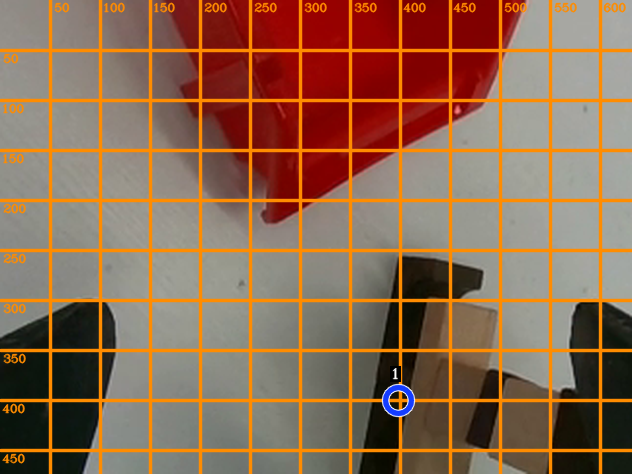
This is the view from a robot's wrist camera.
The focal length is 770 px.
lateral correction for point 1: right
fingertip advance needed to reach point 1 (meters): 0.093
